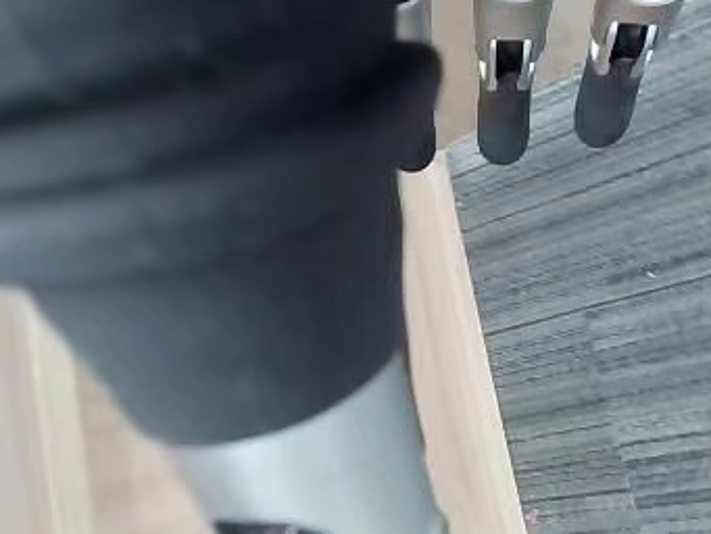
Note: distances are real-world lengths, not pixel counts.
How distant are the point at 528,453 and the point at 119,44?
649 mm

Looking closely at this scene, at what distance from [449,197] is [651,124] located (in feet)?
0.71

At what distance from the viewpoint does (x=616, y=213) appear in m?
0.59

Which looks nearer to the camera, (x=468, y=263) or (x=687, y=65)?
(x=687, y=65)

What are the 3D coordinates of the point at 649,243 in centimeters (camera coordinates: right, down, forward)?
(27.8, -2.3, 57.1)

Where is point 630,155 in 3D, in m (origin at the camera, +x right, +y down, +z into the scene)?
(0.265, -0.108, 0.587)

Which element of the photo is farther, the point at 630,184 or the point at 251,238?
the point at 630,184

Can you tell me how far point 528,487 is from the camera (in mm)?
624

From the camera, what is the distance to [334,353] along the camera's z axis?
53 mm

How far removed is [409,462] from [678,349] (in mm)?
571

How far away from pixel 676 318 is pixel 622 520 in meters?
0.20

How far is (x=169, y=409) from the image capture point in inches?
2.20

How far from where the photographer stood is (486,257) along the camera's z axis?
0.67 meters

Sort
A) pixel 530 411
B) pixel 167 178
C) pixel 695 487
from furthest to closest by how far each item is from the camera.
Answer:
pixel 530 411 → pixel 695 487 → pixel 167 178

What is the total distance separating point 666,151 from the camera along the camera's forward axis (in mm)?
568

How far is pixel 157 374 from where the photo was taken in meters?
0.05

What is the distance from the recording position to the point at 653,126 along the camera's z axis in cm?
57.7

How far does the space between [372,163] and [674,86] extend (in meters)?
0.62

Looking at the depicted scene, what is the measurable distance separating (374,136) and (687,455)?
1.978 ft

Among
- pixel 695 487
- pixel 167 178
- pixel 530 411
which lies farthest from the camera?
pixel 530 411

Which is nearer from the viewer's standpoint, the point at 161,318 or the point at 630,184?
the point at 161,318

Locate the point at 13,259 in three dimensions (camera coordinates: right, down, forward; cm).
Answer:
(-2.6, 0.0, 5.2)

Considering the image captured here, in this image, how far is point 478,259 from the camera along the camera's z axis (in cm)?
67.4
